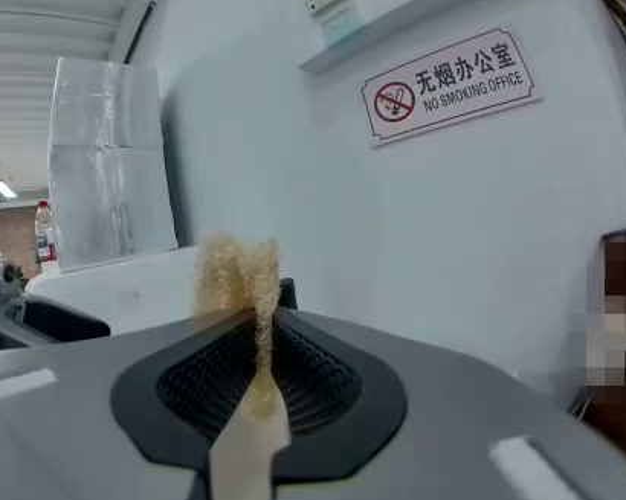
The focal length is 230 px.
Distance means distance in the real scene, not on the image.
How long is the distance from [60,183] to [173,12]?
91.2cm

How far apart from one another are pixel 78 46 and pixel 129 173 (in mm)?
1739

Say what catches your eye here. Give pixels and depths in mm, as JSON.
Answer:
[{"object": "sponge", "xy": [238, 272], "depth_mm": 113}]

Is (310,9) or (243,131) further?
(243,131)

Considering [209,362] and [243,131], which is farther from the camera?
[243,131]

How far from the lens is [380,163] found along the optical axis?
351mm

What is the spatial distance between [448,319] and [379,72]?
402mm

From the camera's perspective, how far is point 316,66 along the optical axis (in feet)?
1.090

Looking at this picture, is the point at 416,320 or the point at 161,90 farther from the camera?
the point at 161,90

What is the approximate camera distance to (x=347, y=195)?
0.397m

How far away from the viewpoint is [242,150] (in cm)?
50.7

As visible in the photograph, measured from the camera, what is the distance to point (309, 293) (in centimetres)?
49.4

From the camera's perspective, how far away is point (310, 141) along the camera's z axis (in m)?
0.406

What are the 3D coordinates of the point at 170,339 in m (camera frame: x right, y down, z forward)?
(-0.049, 0.034, 0.073)

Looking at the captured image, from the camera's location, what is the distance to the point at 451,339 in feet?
1.157

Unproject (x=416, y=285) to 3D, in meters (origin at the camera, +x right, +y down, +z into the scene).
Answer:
(0.163, 0.060, 0.370)

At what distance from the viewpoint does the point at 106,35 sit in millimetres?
789

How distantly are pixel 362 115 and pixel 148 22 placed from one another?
1.516m
